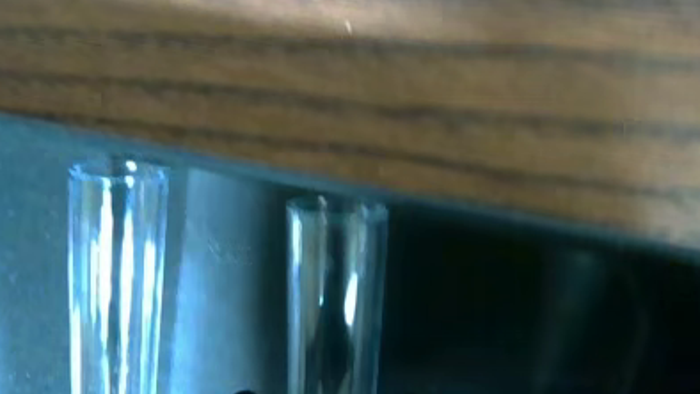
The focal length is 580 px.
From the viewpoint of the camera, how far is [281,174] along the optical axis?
10.8cm

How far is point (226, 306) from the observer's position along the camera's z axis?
4.52 inches

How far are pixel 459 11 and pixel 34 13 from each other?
0.264ft

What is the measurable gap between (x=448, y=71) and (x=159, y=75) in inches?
2.09

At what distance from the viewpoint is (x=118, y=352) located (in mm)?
119

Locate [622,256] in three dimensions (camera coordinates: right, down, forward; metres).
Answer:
(0.046, 0.010, 0.100)

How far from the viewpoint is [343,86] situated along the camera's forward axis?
10.5 cm

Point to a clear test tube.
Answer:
(333, 309)

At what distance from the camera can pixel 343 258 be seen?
0.108 metres

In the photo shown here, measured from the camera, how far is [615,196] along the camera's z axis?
101mm

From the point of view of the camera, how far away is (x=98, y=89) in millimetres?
112

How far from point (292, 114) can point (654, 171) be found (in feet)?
0.206

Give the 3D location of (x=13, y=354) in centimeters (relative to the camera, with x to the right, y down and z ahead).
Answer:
(-7.6, 3.5, 12.5)

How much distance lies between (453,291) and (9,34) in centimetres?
9.9

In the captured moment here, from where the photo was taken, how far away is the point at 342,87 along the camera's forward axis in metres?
0.105
